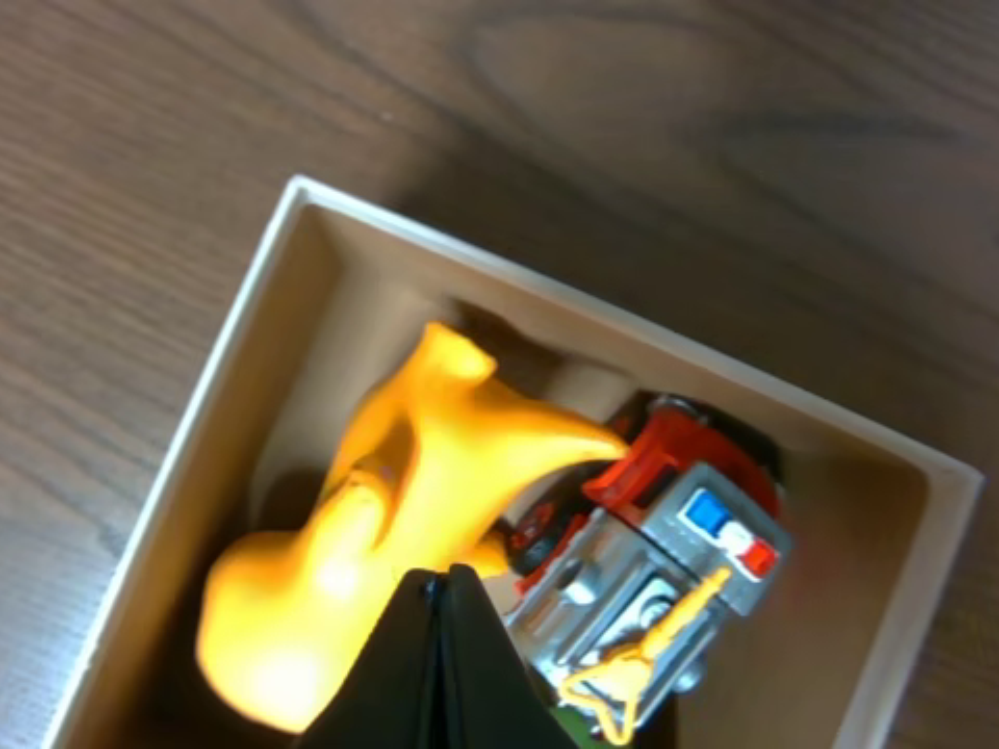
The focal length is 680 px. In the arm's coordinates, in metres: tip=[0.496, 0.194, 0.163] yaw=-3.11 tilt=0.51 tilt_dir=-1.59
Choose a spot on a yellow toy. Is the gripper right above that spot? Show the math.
Yellow toy: pixel (452, 440)
Where the gripper would land: (426, 522)
Error right in the image ≈ 0.007 m
Error up in the image ≈ 0.024 m
Image right, in the arm's axes = (cos(yaw), sin(yaw)) = (cos(-3.11), sin(-3.11)) = (-1.000, -0.032)
Image up, in the arm's axes = (-sin(yaw), cos(yaw)) = (0.032, -1.000)
Move = error right * image right + error up * image up = 0.007 * (-1.000, -0.032) + 0.024 * (0.032, -1.000) = (-0.006, -0.024) m
Goal = tip + move = (0.496, 0.194) + (-0.006, -0.024) = (0.490, 0.170) m
Length of the move = sqrt((-0.006)^2 + (-0.024)^2) = 0.025 m
Lined up (within 0.02 m)? 0.025 >= 0.02, so no
